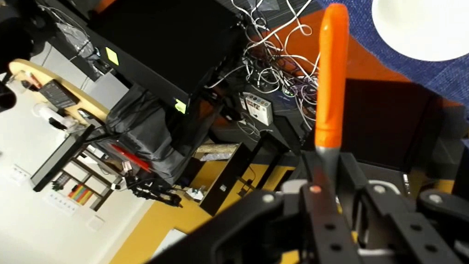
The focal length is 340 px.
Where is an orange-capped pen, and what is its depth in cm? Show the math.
Pixel: (334, 22)
Opposite edges: (318, 92), (344, 94)
Apparent size = sqrt((344 - 318)^2 + (94 - 92)^2) = 26 px
Physical size ≈ 1.1 cm
Depth = focal length * physical size / apparent size = 340 * 1.1 / 26 = 14.4 cm
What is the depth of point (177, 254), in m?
0.092
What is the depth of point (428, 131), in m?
1.365
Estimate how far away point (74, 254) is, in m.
3.427
